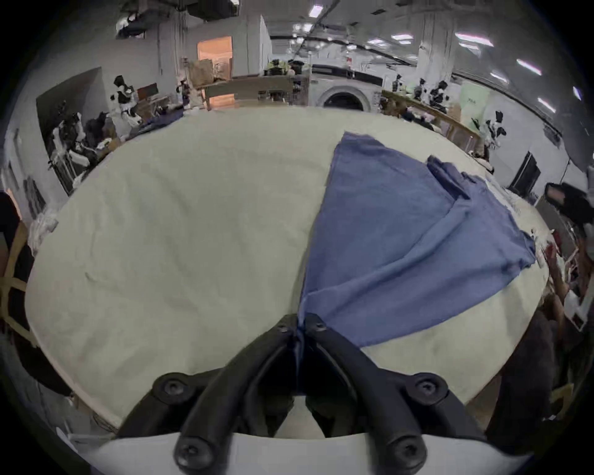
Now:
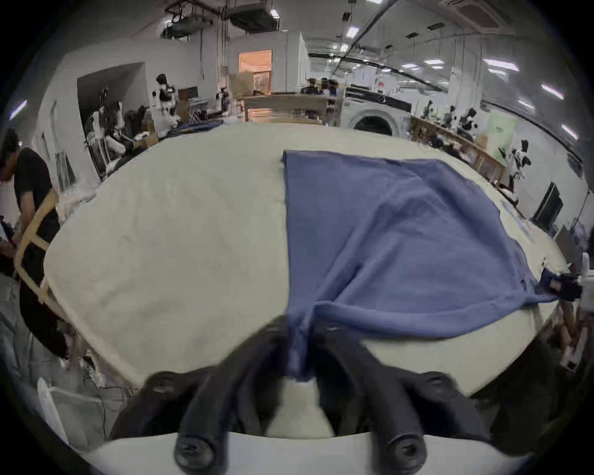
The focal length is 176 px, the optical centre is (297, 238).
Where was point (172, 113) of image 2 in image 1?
[132, 115]
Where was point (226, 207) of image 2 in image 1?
[193, 220]
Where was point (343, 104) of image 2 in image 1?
[309, 82]
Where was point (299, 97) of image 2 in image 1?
[262, 80]
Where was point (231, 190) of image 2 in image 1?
[197, 196]
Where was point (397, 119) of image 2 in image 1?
[368, 93]
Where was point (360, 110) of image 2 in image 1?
[328, 87]
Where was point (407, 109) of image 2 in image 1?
[378, 84]
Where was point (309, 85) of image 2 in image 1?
[273, 67]
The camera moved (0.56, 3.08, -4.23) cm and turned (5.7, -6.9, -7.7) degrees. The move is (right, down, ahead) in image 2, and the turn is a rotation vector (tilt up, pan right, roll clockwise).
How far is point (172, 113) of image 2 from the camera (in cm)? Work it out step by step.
Same point in image 1: (132, 115)
Lens distortion: too large to triangulate
Depth by eye ~ 223.2 cm
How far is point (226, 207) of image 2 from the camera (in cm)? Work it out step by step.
Same point in image 1: (193, 220)
Lens distortion: too large to triangulate
Depth by eye ~ 26.5 cm
